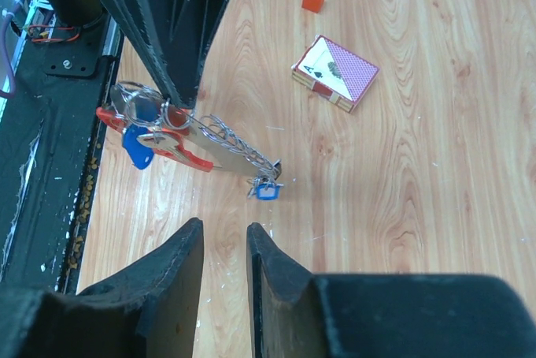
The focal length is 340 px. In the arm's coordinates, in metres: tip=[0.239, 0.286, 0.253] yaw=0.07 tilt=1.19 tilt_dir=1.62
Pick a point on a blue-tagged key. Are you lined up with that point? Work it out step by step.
Blue-tagged key: at (139, 153)
Going straight down, the gripper lands at: (222, 270)
Error right in the picture ≈ -0.055 m
Error up in the picture ≈ 0.060 m
Picture right, in the arm's axes = (cos(yaw), sin(yaw)) = (cos(0.07), sin(0.07)) = (0.998, 0.070)
Picture up, in the arm's axes = (-sin(yaw), cos(yaw)) = (-0.070, 0.998)
Move = error right · picture right + error up · picture up = -0.055 · (0.998, 0.070) + 0.060 · (-0.070, 0.998) = (-0.059, 0.056) m
Goal = tip + move = (0.239, 0.286) + (-0.059, 0.056) = (0.180, 0.342) m
Length of the move = √((-0.059)² + 0.056²) = 0.081 m
Lined up (within 0.02 m)? 0.081 ≥ 0.02, so no
